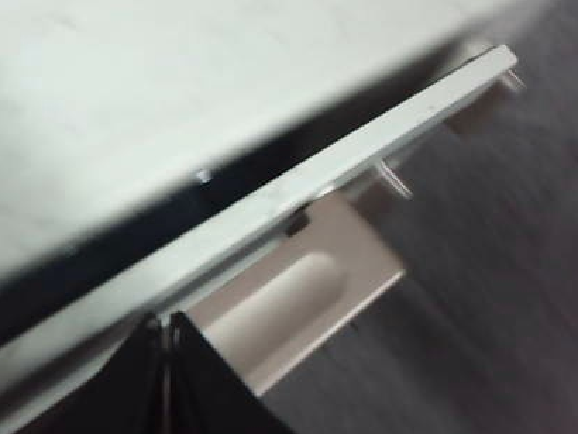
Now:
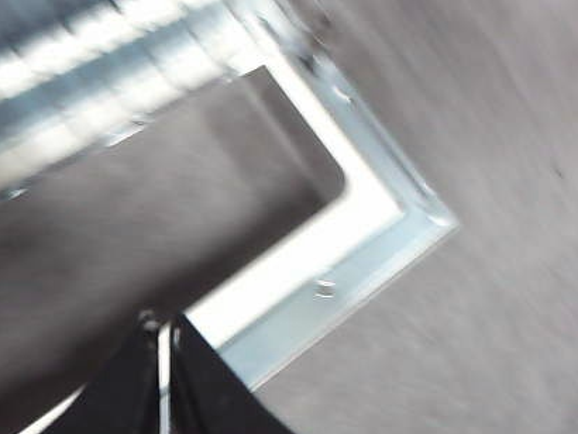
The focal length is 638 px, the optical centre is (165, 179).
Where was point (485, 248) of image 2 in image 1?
out of view
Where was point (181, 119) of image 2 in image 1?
hidden
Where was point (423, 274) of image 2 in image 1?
out of view
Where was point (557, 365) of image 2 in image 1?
out of view
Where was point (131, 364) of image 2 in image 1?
on the gripper
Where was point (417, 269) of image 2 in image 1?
out of view
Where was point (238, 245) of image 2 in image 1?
out of view
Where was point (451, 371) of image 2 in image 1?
out of view
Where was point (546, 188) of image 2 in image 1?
out of view
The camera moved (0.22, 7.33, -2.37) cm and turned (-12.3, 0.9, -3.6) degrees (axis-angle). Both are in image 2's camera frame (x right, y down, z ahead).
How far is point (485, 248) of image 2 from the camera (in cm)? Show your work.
Match in image 1: out of view, so can't triangulate
Estimated depth: about 37.7 cm
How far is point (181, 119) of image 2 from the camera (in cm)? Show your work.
Match in image 1: hidden, so can't triangulate
Estimated depth: about 35.4 cm
